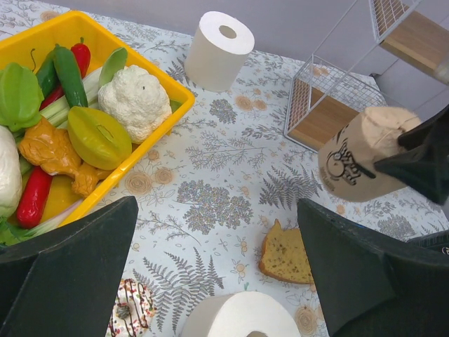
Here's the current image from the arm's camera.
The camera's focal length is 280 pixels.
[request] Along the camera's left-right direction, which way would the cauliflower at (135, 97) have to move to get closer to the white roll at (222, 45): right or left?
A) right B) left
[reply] A) right
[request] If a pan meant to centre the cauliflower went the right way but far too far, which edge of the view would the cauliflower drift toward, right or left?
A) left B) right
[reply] B) right
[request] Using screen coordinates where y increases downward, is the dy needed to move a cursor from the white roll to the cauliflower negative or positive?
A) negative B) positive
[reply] B) positive
